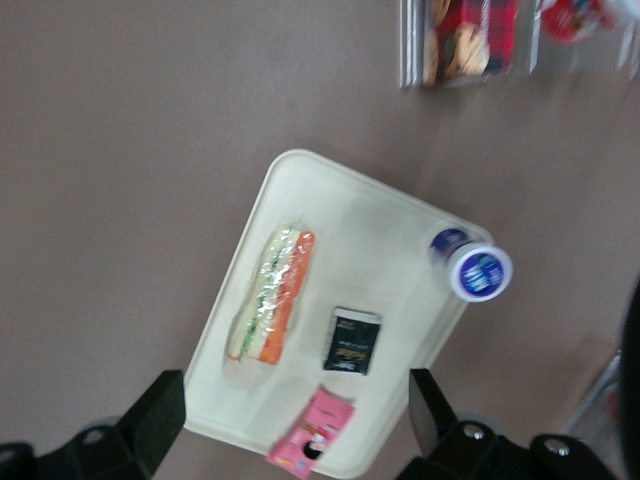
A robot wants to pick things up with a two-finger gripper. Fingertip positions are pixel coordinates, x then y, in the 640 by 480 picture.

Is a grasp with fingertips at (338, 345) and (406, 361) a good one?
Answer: No

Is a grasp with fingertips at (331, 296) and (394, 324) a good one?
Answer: No

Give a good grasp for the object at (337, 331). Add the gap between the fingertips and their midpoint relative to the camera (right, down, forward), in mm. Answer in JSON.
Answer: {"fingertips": [[318, 332], [380, 343]], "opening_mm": 75, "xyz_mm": [30, 115, 455]}

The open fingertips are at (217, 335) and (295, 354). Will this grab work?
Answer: Yes

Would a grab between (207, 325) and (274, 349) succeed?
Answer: No

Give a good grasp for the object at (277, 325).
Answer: [[230, 316], [293, 343]]

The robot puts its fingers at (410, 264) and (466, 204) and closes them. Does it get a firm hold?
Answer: No

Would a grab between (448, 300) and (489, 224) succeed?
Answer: Yes

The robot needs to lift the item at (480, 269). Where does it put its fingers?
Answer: [[441, 291], [498, 235]]

